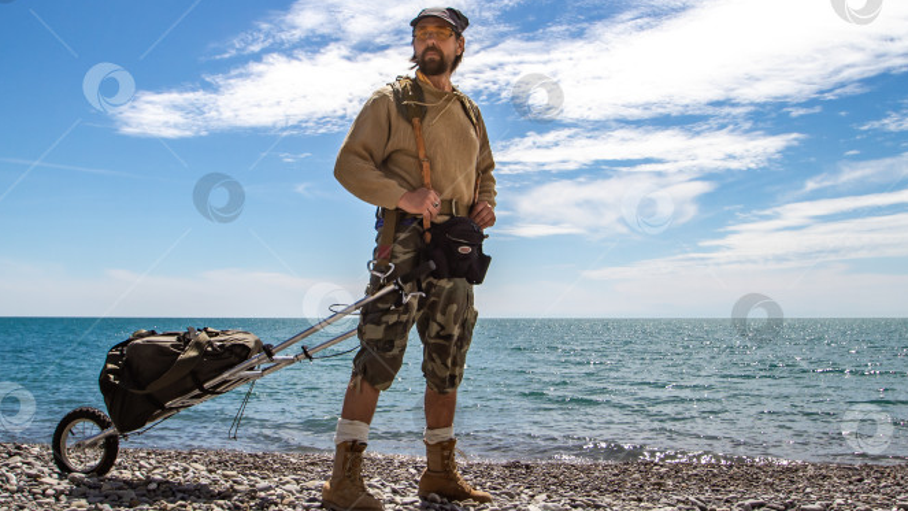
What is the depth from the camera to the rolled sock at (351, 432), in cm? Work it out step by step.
Opposite edges: (335, 430), (369, 430)
Physical size parallel to the image plane ≈ 20.6 cm
Size in the image = 369 - 335 = 34 px
Focal length ≈ 750 px
Depth = focal length × physical size / size in the image = 750 × 20.6 / 34 = 454.4 cm
